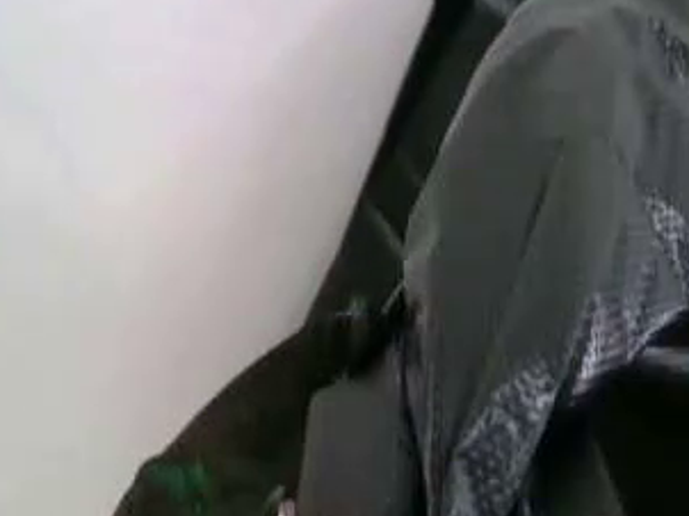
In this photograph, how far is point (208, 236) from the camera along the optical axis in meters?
0.40

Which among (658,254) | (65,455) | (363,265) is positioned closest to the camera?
(658,254)

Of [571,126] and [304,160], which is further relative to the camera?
[304,160]

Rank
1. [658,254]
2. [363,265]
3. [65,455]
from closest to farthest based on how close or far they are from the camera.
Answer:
[658,254]
[363,265]
[65,455]

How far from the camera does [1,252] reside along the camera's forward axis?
15.06 inches

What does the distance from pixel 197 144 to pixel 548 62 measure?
11.05 inches

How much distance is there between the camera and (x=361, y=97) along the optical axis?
15.25 inches

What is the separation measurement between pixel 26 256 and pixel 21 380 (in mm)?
58

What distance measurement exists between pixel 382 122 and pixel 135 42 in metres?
0.12

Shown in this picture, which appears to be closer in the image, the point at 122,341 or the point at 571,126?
the point at 571,126

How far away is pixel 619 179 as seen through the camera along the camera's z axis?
10.8 cm

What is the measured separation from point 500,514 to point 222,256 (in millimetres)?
324

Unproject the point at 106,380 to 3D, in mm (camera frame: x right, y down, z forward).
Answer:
(-134, 52, 420)

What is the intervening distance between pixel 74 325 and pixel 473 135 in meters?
0.33

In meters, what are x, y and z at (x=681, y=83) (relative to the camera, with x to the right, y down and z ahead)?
(0.056, -0.021, 0.124)

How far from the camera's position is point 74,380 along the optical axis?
416mm

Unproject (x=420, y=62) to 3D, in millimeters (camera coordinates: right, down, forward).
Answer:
(37, -69, 363)

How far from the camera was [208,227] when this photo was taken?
397 millimetres

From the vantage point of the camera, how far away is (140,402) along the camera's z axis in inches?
16.88

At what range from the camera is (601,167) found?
0.11m

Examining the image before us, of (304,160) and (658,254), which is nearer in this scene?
(658,254)

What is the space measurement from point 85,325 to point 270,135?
128 mm

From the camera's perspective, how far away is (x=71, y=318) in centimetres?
40.2
